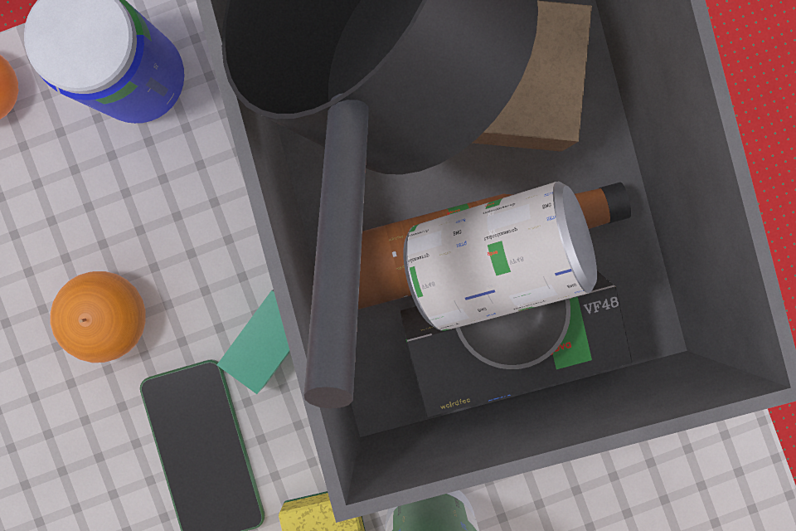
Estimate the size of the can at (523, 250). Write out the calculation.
Actual span ≈ 12.3 cm
Opposite edges: (408, 284), (589, 232)
Span in the image = √((589 - 408)² + (284 - 232)²) = 188 px
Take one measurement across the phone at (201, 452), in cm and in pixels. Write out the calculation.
Actual span ≈ 7.1 cm
Opposite edges: (162, 464), (243, 440)
Span in the image = √((243 - 162)² + (464 - 440)²) = 84 px
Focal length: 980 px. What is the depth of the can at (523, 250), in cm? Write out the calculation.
Distance from the camera = focal length · actual span / span in the image = 980 · 12.3 / 188 = 64.1 cm
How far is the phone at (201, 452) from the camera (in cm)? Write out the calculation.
Distance from the camera = focal length · actual span / span in the image = 980 · 7.1 / 84 = 82.8 cm
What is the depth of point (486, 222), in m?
0.62
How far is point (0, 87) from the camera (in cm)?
77.1
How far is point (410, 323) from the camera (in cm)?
76.1
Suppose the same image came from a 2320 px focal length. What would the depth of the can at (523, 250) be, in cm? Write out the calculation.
Distance from the camera = focal length · actual span / span in the image = 2320 · 12.3 / 188 = 151.8 cm
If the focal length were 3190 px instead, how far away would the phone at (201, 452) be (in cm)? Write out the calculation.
Distance from the camera = focal length · actual span / span in the image = 3190 · 7.1 / 84 = 269.6 cm
